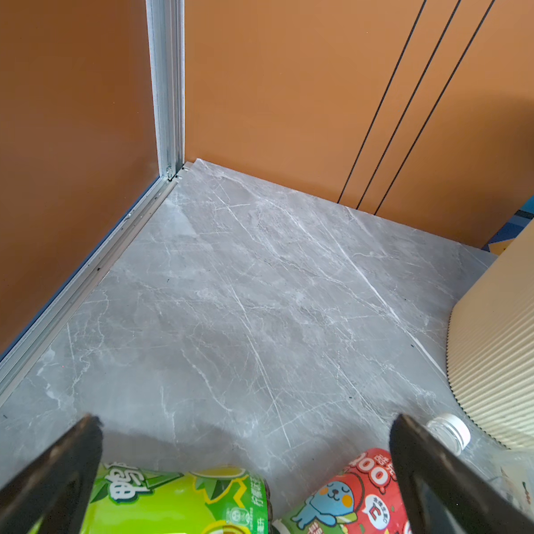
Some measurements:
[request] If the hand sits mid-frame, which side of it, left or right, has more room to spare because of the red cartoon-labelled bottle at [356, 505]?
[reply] left
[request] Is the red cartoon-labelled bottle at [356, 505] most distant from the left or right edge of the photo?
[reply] left
